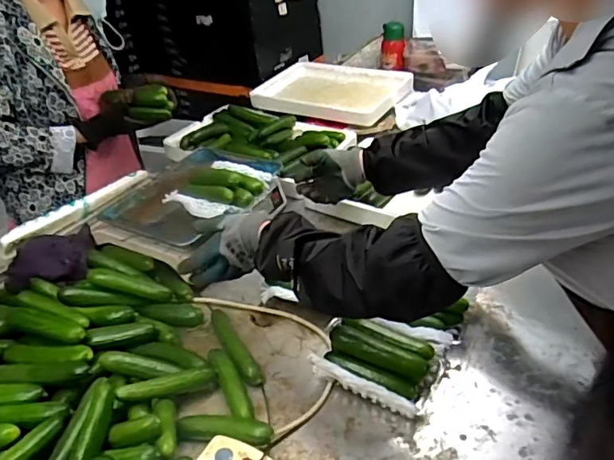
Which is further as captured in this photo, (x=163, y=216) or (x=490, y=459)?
(x=163, y=216)

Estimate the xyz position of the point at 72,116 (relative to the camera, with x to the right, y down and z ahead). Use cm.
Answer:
(-50.9, -24.6, 111.4)

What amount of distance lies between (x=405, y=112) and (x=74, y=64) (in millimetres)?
904

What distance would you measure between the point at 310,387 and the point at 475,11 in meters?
1.343

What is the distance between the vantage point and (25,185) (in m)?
1.134

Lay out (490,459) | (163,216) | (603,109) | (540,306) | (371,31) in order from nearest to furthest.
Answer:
1. (603,109)
2. (490,459)
3. (540,306)
4. (163,216)
5. (371,31)

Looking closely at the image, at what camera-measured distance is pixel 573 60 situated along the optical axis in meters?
0.471

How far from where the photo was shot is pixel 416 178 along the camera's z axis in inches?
36.74

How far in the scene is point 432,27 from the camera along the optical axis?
1748 mm

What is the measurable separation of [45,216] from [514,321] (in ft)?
3.120

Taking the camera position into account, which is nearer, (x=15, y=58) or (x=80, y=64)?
(x=15, y=58)

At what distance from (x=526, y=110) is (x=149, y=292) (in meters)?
0.651

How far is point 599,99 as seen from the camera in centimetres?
46.0

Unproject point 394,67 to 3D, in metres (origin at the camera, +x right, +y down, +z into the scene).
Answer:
(0.310, -0.576, 1.833)

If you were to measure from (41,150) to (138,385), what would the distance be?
0.618 meters

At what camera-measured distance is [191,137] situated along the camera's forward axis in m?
1.366

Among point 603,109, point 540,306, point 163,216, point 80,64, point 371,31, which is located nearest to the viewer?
point 603,109

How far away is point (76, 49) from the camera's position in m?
1.128

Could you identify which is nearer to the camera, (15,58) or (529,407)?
(529,407)

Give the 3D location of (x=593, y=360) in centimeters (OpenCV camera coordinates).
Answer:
(42.1, 19.1, 76.5)

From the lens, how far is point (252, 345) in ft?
2.766

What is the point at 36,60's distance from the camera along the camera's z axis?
41.01 inches

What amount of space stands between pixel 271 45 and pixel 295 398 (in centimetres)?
140.4
